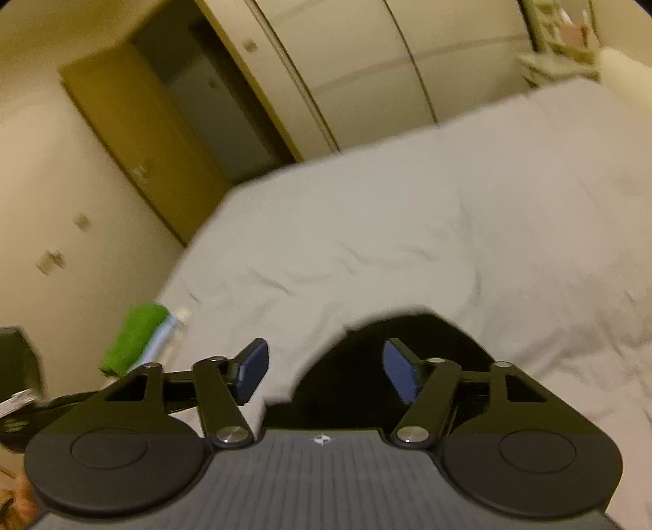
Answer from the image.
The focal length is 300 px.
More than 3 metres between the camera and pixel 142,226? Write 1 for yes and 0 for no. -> 0
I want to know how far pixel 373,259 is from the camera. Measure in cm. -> 73.6 centimetres or so.
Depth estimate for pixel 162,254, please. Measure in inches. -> 79.6 inches from the camera.
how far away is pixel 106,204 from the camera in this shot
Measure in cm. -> About 162.9 centimetres from the camera.
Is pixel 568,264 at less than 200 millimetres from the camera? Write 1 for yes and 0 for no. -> 0
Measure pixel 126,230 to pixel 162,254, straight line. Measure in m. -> The distance is about 0.348 metres.
